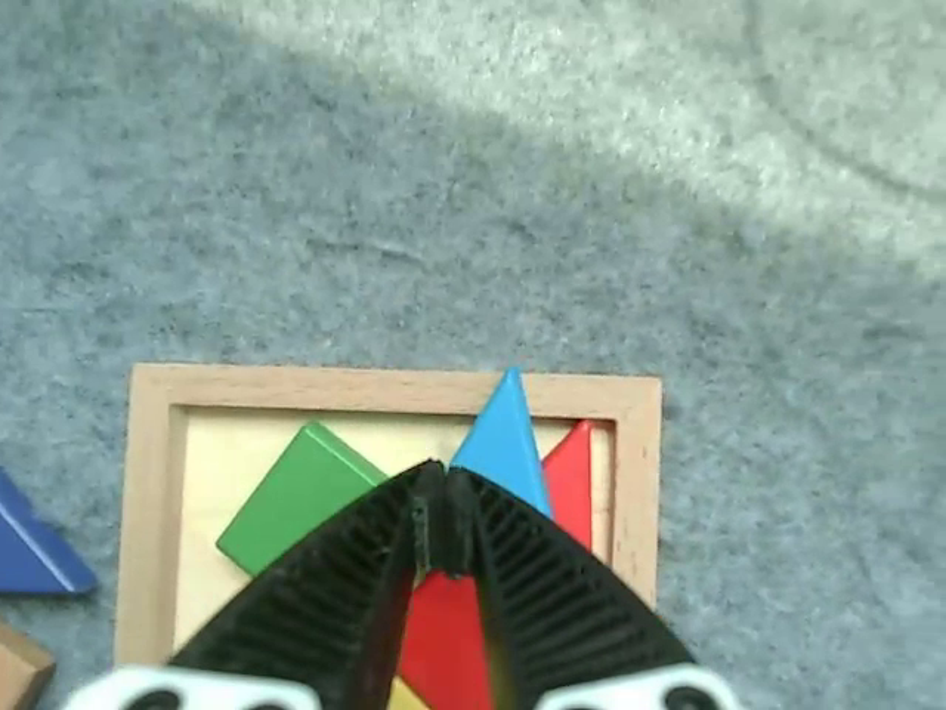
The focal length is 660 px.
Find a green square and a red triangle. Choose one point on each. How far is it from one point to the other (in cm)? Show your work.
Green square: at (320, 474), depth ~ 14.2 cm
Red triangle: at (566, 466), depth ~ 14.3 cm
Offset across the image ~ 5.3 cm
Depth offset = 14.3 - 14.2 = 0.1 cm
Distance = sqrt(offset across the image**2 + depth offset**2) = sqrt(5.3**2 + 0.1**2) = 5.3 cm
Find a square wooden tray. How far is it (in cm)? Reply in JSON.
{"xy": [209, 425], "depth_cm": 15.8}
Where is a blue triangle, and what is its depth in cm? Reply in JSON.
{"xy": [37, 561], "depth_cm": 15.3}
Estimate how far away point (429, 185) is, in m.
0.159
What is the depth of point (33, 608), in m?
0.163
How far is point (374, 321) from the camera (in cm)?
15.8
